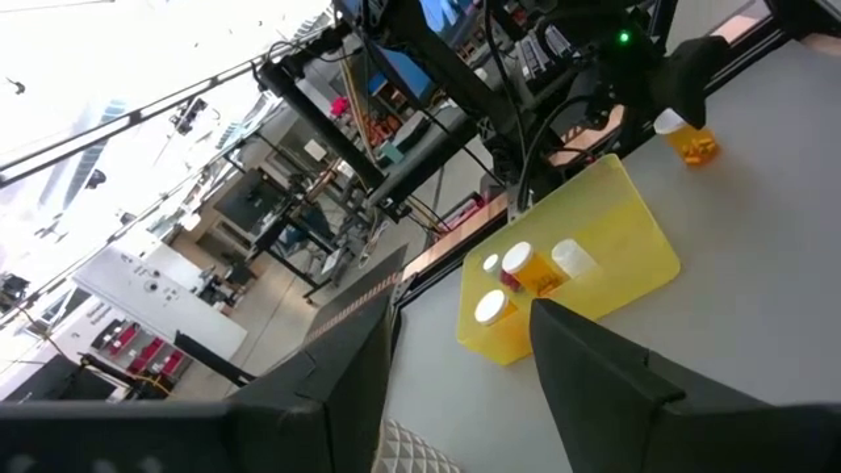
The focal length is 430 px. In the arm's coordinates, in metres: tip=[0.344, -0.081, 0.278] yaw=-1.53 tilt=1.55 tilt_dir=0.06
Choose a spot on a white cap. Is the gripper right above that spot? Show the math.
White cap: pixel (521, 251)
Spot straight below the gripper: below the picture
Offset right in the picture: about -0.015 m
Offset up in the picture: about 0.387 m
Picture right, in the arm's axes = (cos(yaw), sin(yaw)) = (cos(-1.53), sin(-1.53)) = (0.041, -0.999)
Picture up, in the arm's axes = (-sin(yaw), cos(yaw)) = (0.999, 0.041)
Move = offset right * picture right + offset up * picture up = -0.015 * (0.041, -0.999) + 0.387 * (0.999, 0.041) = (0.386, 0.031) m
Target = tip + move = (0.344, -0.081) + (0.386, 0.031) = (0.730, -0.050) m
Distance to move = sqrt(0.386^2 + 0.031^2) = 0.387 m
Lined up (within 0.02 m)? 0.387 >= 0.02, so no
